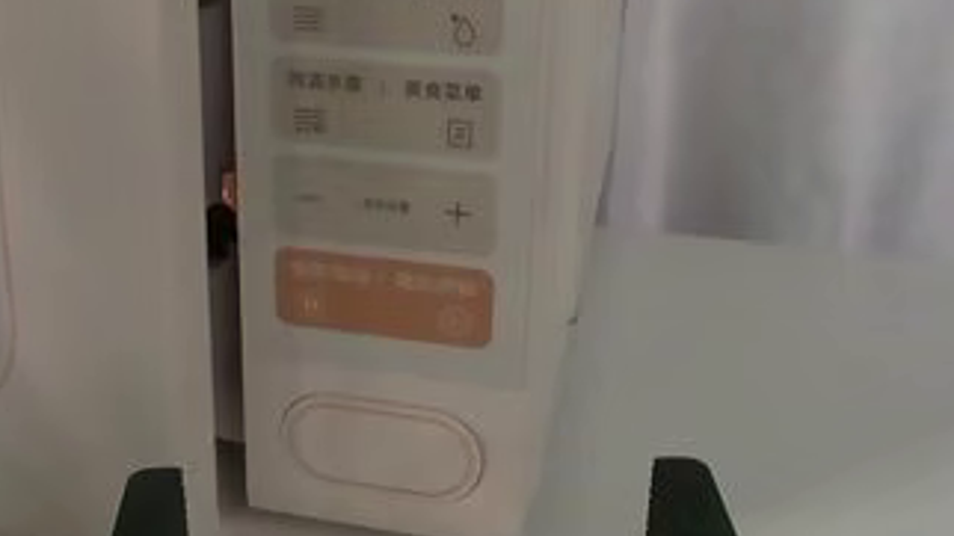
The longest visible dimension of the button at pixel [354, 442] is 2.3 inches.
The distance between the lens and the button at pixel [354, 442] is 13.0 inches.
